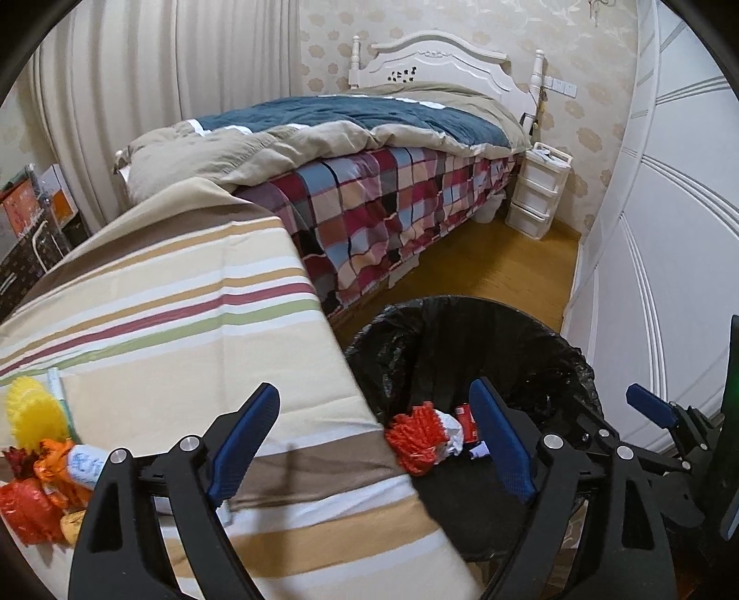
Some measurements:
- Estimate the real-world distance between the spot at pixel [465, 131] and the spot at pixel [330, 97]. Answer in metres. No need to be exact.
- Roughly 1.14m in a straight line.
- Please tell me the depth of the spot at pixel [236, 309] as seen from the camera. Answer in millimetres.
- 189mm from the camera.
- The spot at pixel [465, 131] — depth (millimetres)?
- I'd say 840mm.
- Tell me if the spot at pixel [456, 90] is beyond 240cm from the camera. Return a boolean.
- False
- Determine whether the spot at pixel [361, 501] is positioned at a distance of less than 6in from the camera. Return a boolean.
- True
